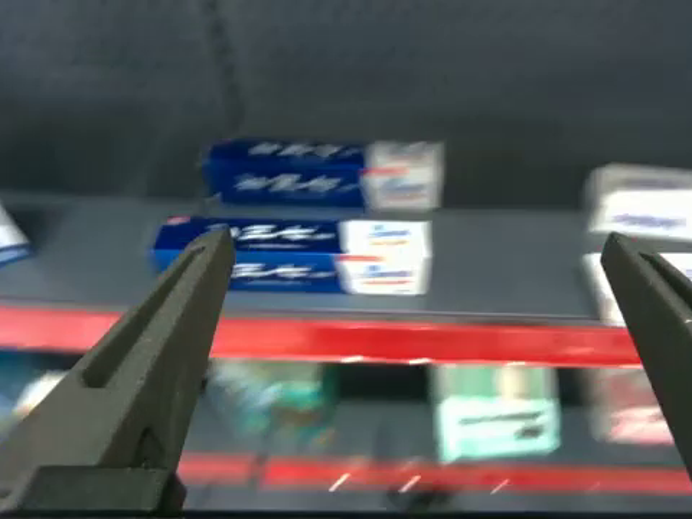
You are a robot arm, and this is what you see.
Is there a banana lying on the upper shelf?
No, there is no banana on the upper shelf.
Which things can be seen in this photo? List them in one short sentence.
The photo shows blue and white boxes, other blurry packages, dark shelves with red edges, and two dark gripper fingers.
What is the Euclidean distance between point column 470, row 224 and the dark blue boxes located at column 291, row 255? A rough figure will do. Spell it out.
nineteen centimetres
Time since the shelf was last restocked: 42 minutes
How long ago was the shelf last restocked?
The shelf was last restocked 42 minutes ago.
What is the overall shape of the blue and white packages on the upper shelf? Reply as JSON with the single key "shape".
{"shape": "rectangular box"}
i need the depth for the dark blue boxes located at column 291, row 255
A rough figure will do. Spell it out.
thirty-nine centimetres
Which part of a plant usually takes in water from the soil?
The roots
